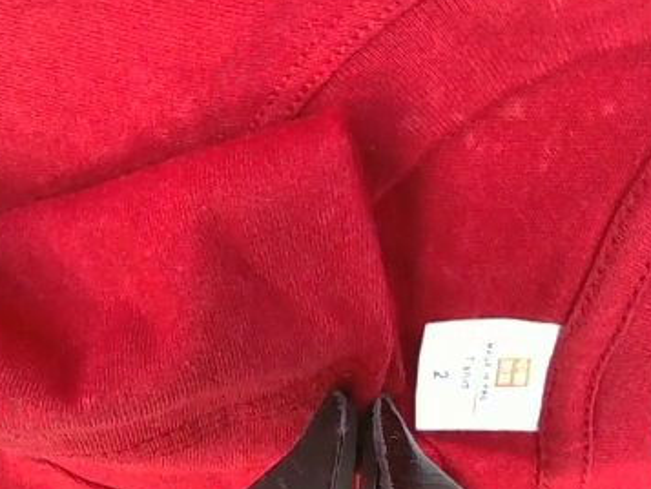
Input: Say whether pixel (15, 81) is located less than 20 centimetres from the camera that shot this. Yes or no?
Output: yes
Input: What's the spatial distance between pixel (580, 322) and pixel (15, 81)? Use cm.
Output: About 10.7 centimetres apart.
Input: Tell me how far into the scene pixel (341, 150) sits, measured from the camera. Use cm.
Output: About 11.3 centimetres from the camera.
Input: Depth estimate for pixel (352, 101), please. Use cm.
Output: I'd say 11.7 centimetres.
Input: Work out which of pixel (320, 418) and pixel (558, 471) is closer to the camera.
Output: Pixel (320, 418) is closer to the camera.
